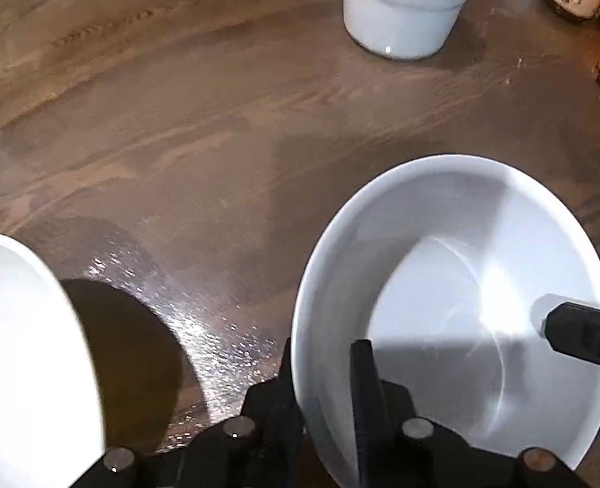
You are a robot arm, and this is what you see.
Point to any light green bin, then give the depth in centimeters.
not in this picture
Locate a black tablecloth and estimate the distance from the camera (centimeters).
no black tablecloth in this image
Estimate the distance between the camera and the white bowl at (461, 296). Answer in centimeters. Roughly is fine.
15 cm
